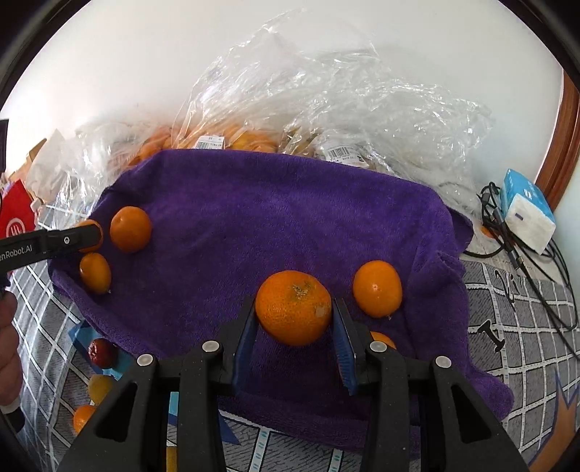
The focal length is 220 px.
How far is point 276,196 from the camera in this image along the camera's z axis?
215mm

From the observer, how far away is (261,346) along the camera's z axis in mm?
125

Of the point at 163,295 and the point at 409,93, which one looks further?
the point at 409,93

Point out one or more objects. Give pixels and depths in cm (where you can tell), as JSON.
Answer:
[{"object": "red fruit", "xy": [102, 352]}, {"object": "large mandarin", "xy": [293, 307], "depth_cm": 9.9}, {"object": "smaller orange fruit", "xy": [378, 288], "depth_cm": 12.4}, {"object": "tissue pack", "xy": [527, 210]}]

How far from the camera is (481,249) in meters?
0.177

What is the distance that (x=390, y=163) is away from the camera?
0.212m

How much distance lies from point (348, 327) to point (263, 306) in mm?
40

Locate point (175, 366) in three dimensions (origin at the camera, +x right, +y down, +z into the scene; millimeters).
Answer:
(-44, 45, 67)

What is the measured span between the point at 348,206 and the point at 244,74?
0.768 ft

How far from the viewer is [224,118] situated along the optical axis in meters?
0.270

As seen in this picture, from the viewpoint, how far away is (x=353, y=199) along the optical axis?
204 mm

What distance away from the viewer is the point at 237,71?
0.229 m

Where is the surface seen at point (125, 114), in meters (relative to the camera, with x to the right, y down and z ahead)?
(-0.379, -0.297, 0.326)

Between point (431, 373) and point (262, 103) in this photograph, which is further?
point (262, 103)

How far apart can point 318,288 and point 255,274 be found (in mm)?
62

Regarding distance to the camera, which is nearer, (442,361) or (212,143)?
(442,361)

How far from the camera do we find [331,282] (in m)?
0.151

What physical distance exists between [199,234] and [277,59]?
243mm
